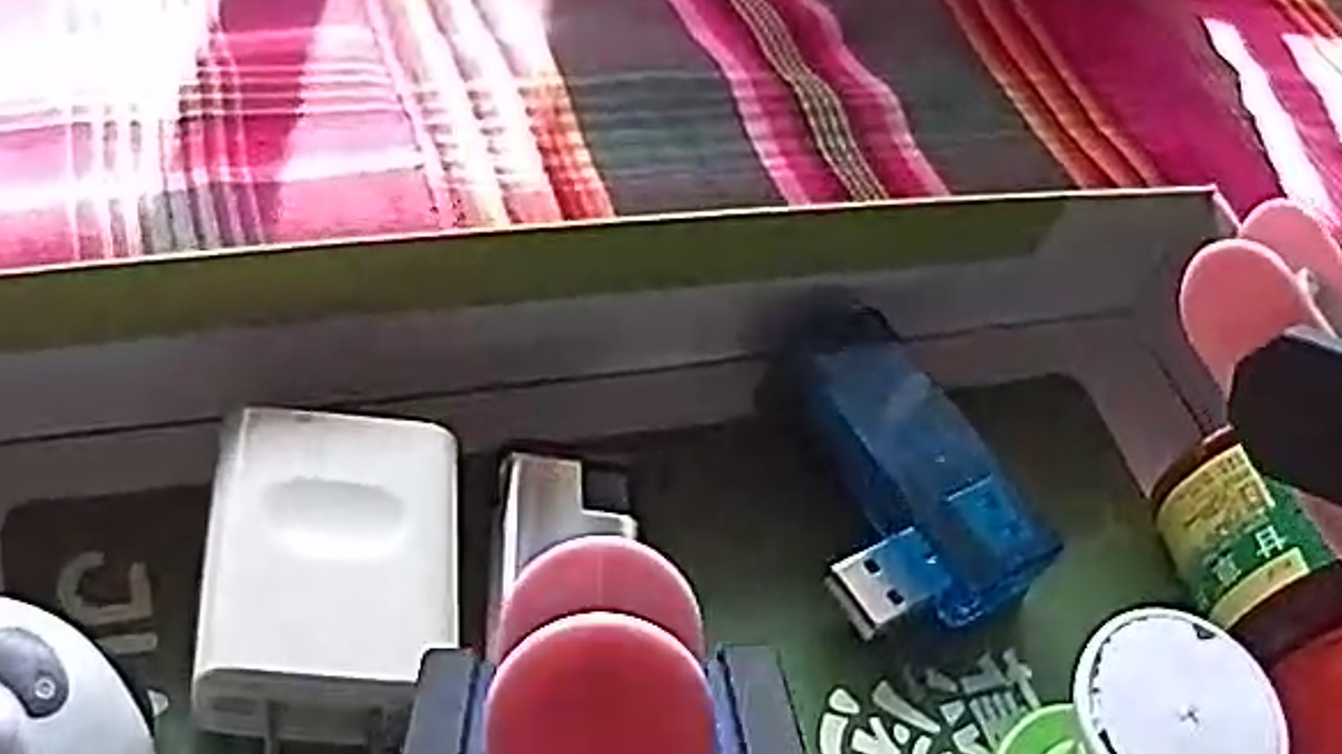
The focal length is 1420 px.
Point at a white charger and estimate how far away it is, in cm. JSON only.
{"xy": [336, 513], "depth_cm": 17.8}
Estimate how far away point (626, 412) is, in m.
0.225
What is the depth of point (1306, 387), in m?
0.151
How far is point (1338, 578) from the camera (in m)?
0.195
